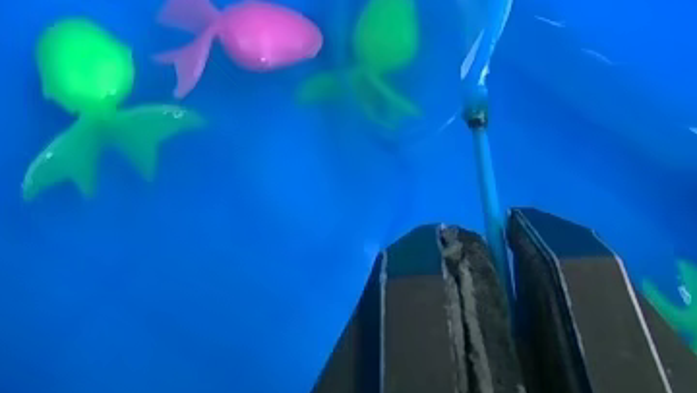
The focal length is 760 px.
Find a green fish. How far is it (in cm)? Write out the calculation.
Position in the image: (84, 62)
Edges: (23, 184), (132, 69)
Size in the image = √((132 − 23)² + (184 − 69)²) = 158 px
True size ≈ 3.2 cm
Depth = focal length × true size ÷ size in the image = 760 × 3.2 ÷ 158 = 15.4 cm
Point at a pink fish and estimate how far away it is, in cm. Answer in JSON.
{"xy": [264, 37], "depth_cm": 16.7}
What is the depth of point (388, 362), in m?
0.064
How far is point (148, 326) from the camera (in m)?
0.148
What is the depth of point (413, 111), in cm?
17.3
